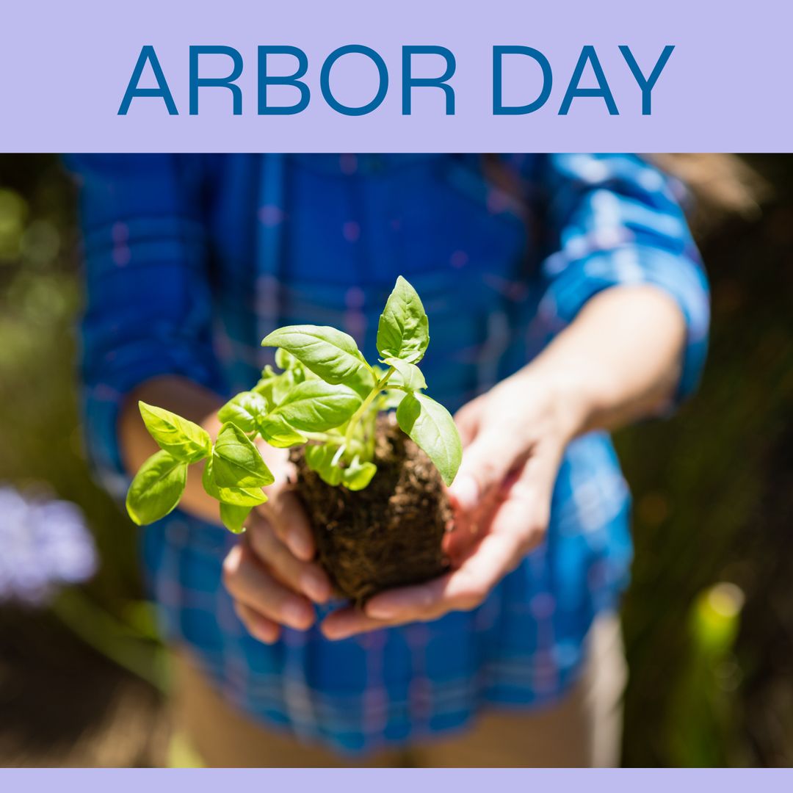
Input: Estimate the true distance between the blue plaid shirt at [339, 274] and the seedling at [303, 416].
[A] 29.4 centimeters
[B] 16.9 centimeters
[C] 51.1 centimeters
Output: [A] 29.4 centimeters
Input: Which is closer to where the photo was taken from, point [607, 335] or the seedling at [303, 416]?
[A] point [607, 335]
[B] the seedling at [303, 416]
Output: [B] the seedling at [303, 416]
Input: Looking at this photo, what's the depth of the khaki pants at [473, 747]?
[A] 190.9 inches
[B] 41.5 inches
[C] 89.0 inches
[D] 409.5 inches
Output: [B] 41.5 inches
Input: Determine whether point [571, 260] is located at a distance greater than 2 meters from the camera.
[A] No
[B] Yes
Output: [A] No
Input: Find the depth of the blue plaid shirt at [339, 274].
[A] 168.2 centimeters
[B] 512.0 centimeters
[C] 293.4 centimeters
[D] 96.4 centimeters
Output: [D] 96.4 centimeters
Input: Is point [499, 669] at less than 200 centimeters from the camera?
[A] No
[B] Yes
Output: [B] Yes
